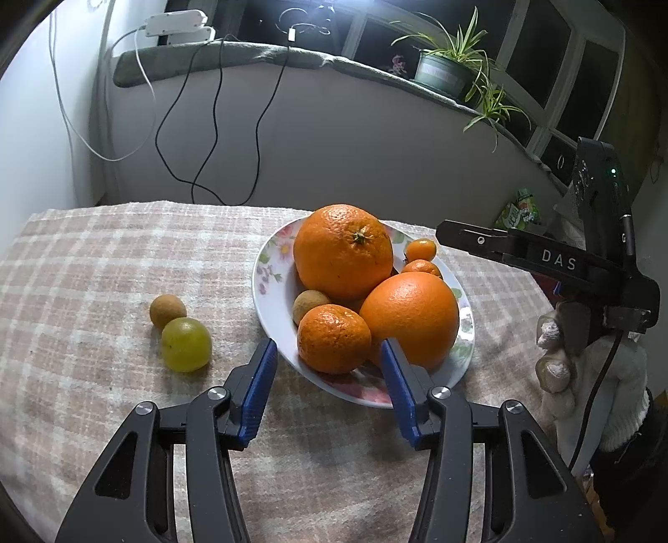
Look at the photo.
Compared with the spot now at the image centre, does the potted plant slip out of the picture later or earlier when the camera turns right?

Later.

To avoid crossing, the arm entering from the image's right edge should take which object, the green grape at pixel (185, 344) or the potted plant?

The potted plant.

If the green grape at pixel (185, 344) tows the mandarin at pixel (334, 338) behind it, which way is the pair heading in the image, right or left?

Left.

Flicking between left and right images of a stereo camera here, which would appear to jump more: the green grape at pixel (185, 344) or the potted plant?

The green grape.

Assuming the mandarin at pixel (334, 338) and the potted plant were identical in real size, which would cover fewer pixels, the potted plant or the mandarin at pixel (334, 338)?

The potted plant.

